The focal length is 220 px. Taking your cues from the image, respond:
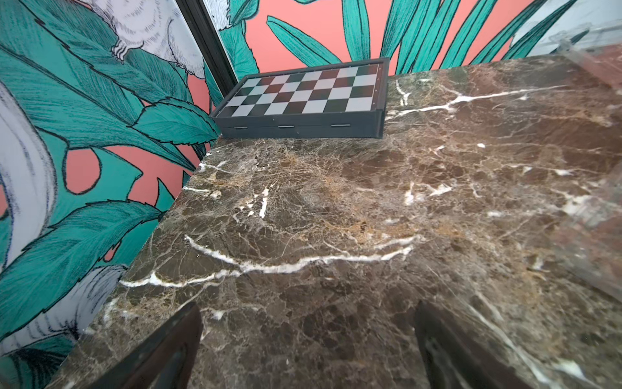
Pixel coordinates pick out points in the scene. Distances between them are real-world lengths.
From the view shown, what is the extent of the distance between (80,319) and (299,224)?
260 mm

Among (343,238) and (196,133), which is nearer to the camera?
(343,238)

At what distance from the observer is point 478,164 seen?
0.21m

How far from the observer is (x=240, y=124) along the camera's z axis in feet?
1.05

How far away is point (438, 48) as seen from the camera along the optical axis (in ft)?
1.14

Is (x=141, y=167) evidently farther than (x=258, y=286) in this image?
Yes

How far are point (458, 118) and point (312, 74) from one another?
0.685 ft

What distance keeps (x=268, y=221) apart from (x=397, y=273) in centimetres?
12.9

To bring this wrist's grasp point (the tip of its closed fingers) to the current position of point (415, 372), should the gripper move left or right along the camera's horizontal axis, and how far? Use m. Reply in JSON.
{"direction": "right", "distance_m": 0.065}

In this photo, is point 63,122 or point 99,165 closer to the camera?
point 63,122

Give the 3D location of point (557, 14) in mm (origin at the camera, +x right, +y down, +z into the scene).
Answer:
(338, -219, 292)

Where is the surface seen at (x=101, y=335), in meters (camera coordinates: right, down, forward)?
(-0.179, 0.121, 0.191)

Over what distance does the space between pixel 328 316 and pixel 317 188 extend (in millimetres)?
118

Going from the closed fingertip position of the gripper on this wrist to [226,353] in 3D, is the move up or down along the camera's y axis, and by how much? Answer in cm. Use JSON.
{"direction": "down", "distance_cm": 6.2}

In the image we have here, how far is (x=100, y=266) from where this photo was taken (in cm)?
25.9

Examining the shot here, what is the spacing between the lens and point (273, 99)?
31.7 cm

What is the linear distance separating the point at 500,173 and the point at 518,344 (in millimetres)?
132

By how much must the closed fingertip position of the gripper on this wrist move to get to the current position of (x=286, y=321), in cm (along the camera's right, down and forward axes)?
(-1.4, 4.2, 6.8)

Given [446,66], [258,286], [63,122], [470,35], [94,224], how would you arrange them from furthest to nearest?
1. [446,66]
2. [470,35]
3. [94,224]
4. [63,122]
5. [258,286]

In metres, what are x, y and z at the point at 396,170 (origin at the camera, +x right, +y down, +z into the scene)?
(0.095, -0.018, 0.228)

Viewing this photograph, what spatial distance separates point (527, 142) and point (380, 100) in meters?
0.14

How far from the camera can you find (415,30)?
34.0cm

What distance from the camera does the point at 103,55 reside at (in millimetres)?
269

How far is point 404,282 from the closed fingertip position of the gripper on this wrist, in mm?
99

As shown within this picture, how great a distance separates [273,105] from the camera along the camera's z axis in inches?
12.04

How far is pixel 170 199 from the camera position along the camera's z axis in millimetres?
345

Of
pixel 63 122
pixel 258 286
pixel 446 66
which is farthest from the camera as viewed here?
pixel 446 66
